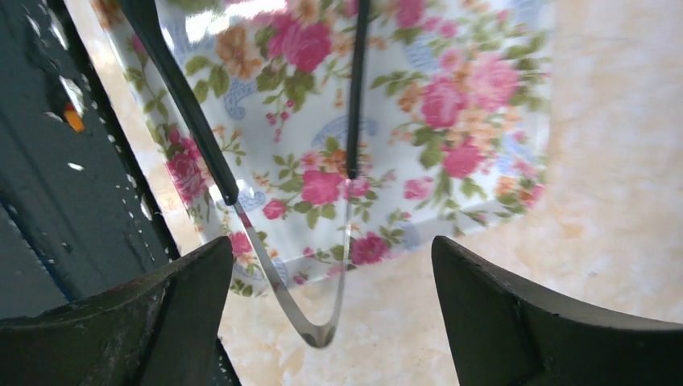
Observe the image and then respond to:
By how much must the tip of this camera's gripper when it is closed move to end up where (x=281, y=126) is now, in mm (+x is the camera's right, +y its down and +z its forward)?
(-29, -58, 42)

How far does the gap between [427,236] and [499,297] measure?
0.462 feet

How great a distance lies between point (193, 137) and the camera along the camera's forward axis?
174 millimetres

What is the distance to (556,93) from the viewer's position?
221 millimetres

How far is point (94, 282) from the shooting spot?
20.4 centimetres

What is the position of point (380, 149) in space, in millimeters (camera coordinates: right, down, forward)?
(23, -27, 208)

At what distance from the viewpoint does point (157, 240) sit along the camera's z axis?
0.203 meters

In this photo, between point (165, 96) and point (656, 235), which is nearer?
point (165, 96)

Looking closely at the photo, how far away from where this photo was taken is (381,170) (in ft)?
0.698

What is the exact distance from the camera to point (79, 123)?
171 millimetres

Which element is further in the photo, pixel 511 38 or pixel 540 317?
pixel 511 38

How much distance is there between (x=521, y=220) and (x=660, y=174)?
0.393 feet

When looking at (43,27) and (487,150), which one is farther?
(487,150)

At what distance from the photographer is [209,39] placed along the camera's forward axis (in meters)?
0.167

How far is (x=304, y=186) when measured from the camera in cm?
20.7

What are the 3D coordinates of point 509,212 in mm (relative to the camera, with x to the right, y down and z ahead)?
(112, 12, 231)

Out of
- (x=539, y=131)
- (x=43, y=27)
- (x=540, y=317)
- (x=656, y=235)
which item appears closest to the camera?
(x=540, y=317)

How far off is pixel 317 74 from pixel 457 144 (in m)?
0.096

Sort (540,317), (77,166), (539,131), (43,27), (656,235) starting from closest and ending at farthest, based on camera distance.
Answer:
(540,317)
(43,27)
(77,166)
(539,131)
(656,235)

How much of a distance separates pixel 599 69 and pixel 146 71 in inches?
10.38

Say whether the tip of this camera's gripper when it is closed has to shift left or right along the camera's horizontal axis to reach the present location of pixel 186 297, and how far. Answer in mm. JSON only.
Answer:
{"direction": "left", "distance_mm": 41}

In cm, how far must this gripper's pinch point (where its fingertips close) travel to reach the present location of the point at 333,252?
7.9

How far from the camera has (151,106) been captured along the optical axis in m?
0.164

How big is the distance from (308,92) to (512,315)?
0.146m

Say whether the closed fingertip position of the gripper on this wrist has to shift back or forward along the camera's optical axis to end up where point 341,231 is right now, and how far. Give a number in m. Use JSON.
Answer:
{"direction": "forward", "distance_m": 0.076}

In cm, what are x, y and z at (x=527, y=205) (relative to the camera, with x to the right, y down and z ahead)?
(12.3, 0.7, 23.0)

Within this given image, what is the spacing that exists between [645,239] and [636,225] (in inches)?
0.87
